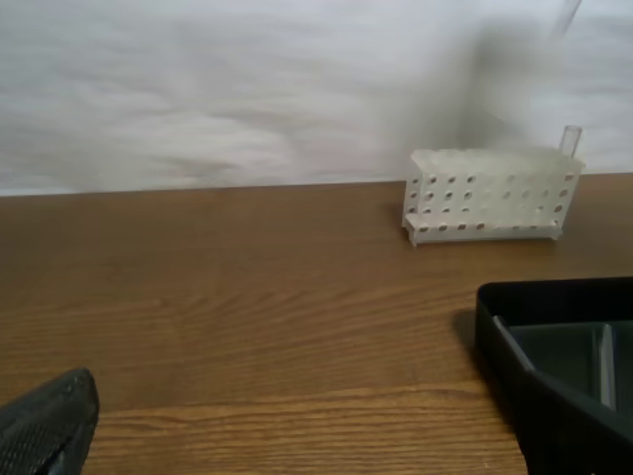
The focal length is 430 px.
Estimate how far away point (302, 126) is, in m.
0.596
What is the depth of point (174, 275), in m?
0.438
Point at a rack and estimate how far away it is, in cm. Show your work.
Position in the image: (489, 195)
Opposite edges: (405, 190), (576, 182)
Size in the image = sqrt((576 - 405)^2 + (190 - 182)^2) = 171 px
Physical size: about 19.1 cm
Distance from the camera = focal length * physical size / size in the image = 430 * 19.1 / 171 = 48.0 cm
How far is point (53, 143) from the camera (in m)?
0.576
